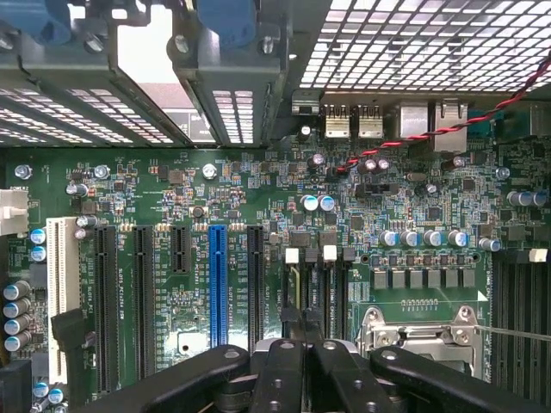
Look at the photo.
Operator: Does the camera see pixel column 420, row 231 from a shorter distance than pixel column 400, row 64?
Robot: No.
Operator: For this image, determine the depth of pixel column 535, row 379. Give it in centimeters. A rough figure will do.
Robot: 20 centimetres.
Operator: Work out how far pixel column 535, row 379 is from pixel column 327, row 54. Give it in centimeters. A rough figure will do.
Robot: 22 centimetres.
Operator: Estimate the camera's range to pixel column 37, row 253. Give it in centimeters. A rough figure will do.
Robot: 18 centimetres.
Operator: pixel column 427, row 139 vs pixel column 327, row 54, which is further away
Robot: Pixel column 427, row 139.
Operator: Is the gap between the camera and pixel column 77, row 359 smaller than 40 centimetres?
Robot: Yes.
